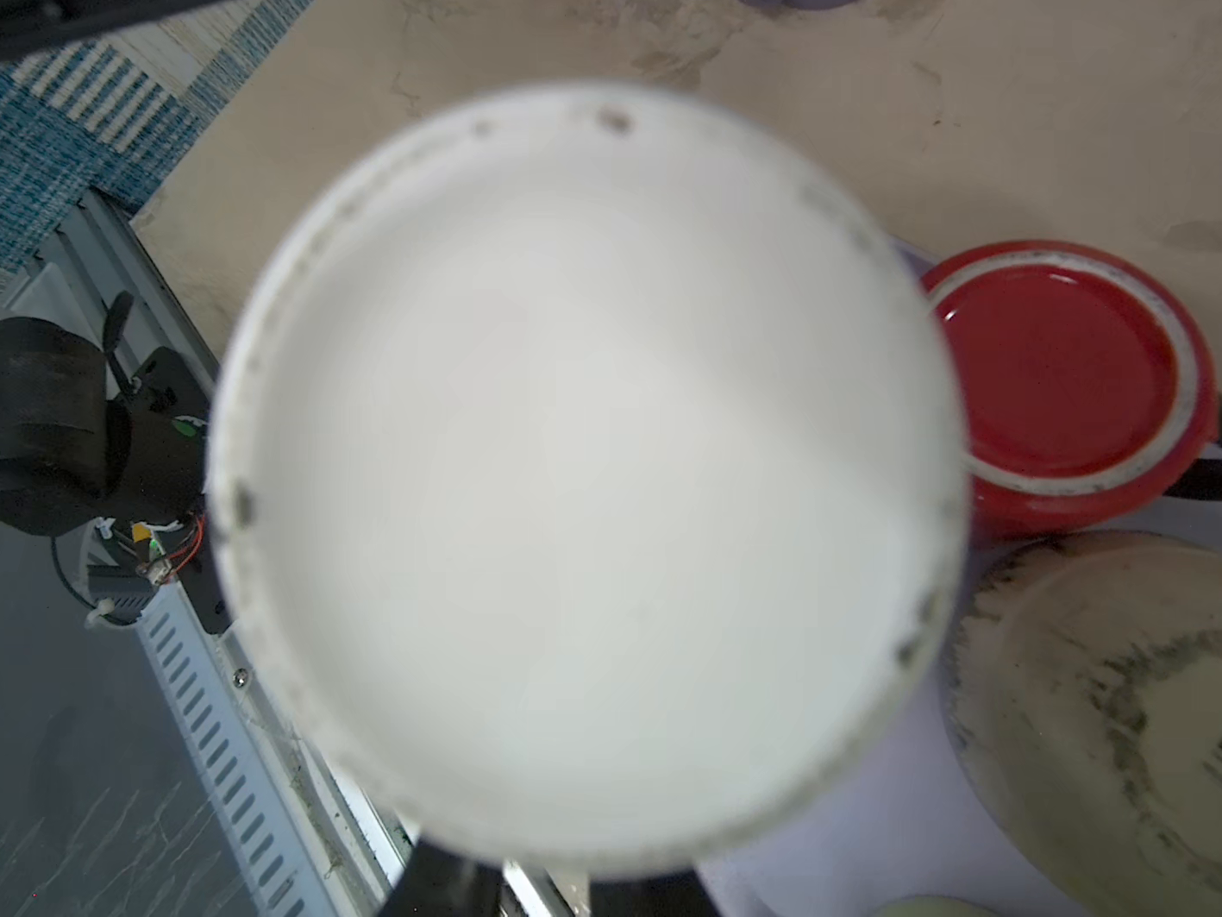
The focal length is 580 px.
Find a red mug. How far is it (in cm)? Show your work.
Pixel: (1082, 358)
Endpoints: (1076, 245), (1129, 511)
Span in the image = sqrt((1129 - 1076)^2 + (511 - 245)^2) = 271 px
Real span: about 7.2 cm
Distance = focal length * real span / span in the image = 580 * 7.2 / 271 = 15.4 cm
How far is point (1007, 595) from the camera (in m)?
0.175
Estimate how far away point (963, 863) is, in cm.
20.8
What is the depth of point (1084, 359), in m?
0.167
